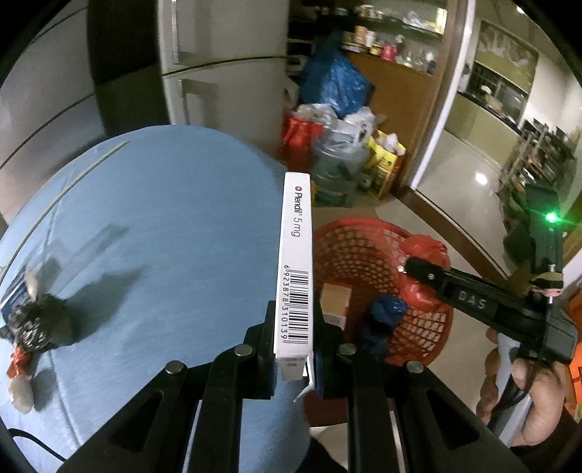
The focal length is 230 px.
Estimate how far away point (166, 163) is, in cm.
34.2
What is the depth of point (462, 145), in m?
1.714
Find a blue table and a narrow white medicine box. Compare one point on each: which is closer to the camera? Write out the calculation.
Blue table: at (175, 233), depth ~ 24.8 cm
Narrow white medicine box: at (295, 262), depth ~ 9.8 cm
Compare the depths: 9.8 < 24.8
Closer to the camera: narrow white medicine box
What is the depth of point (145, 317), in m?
0.184
